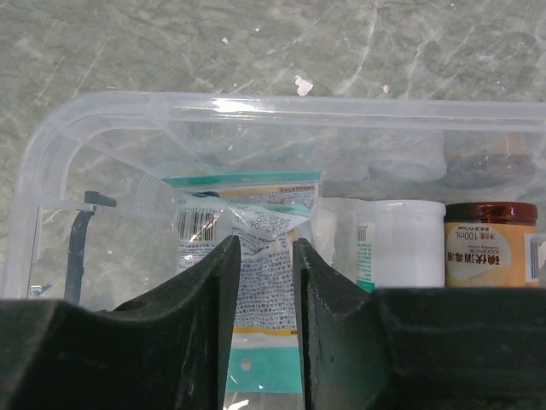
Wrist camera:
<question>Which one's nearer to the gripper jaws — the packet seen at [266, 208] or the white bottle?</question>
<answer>The packet</answer>
